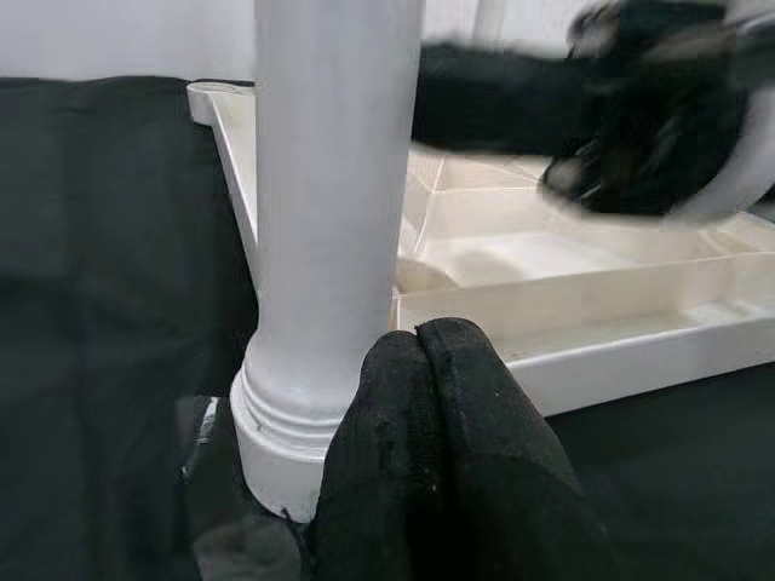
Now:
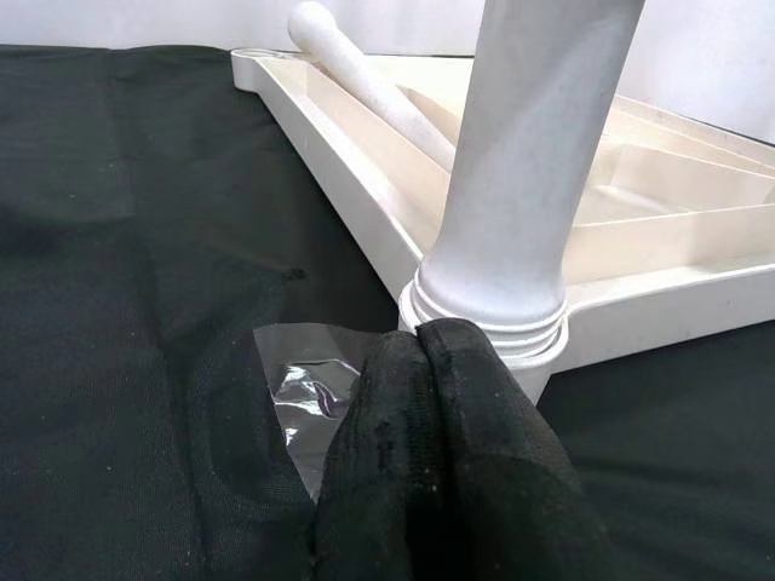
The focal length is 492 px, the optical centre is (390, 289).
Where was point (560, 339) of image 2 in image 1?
hidden
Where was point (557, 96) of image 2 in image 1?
moved
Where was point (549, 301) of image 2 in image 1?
hidden
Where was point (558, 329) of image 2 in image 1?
hidden
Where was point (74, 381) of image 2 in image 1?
out of view
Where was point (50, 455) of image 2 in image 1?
out of view
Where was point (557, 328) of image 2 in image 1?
hidden
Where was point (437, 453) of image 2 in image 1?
on the gripper
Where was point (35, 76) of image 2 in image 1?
out of view
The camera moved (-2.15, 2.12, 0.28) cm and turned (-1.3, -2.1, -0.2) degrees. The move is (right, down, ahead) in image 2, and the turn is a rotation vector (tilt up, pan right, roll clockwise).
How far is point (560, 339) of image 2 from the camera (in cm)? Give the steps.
Same point in image 1: hidden, so can't triangulate
Estimated depth ~ 14.2 cm
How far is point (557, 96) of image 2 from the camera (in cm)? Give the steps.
Same point in image 1: it moved, so can't triangulate
Estimated depth ~ 10.9 cm
